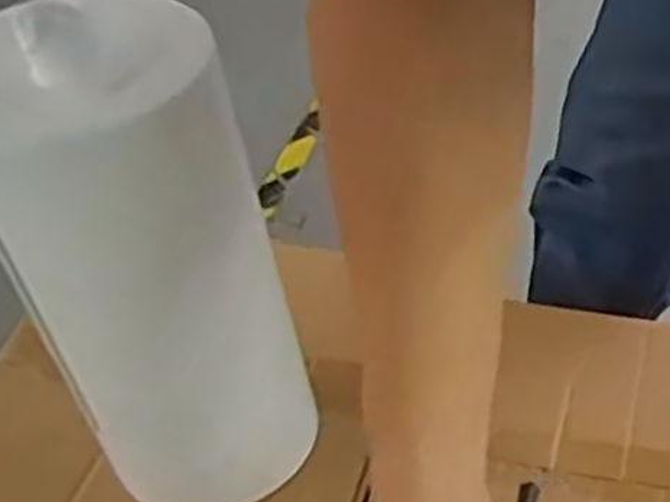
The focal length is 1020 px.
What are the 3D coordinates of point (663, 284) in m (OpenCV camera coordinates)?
(0.250, 0.025, 0.746)

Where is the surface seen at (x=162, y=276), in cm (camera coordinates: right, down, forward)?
(-7.9, 1.4, 52.5)

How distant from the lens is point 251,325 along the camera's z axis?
58.1 centimetres

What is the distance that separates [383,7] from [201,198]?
0.630 ft

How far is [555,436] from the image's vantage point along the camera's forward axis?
0.637m

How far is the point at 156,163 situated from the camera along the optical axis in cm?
48.9

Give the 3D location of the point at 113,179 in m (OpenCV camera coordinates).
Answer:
(-0.091, -0.029, 0.479)

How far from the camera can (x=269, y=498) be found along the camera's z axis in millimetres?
636

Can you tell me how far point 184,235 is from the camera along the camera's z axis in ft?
1.714

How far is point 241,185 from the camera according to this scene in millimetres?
541

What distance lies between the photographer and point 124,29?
1.652 ft

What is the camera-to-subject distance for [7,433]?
67.3 centimetres

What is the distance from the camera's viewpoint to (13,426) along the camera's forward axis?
674mm

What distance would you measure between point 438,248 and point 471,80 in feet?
0.199
